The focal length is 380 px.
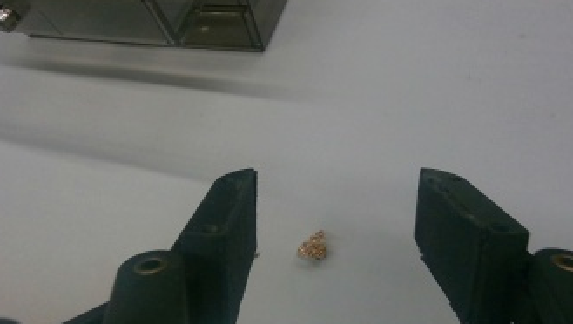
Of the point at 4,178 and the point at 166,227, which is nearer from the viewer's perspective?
the point at 166,227

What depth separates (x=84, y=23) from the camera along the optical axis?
0.206 meters

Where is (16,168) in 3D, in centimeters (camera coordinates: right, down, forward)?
(-18.8, 0.4, 27.1)

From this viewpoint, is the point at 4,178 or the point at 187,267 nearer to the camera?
the point at 187,267

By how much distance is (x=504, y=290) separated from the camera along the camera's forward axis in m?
0.069

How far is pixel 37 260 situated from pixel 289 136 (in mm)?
167

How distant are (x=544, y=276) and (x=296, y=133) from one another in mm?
185

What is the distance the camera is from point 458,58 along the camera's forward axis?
245 millimetres

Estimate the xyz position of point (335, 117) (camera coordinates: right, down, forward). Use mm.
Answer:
(31, -28, 240)

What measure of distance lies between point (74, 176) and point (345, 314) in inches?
7.75

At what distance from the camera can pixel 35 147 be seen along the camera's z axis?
0.279 m

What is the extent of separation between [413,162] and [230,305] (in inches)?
6.36

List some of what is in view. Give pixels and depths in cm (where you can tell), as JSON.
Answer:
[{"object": "smoky clear drawer box", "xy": [110, 0]}, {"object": "tiny gold trinket", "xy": [312, 246], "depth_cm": 19.4}]

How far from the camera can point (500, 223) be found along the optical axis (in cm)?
7.1

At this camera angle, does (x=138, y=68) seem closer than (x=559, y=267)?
No

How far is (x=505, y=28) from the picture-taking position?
9.87 inches

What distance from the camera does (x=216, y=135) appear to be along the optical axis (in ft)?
0.825

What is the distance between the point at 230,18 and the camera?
10.42 inches
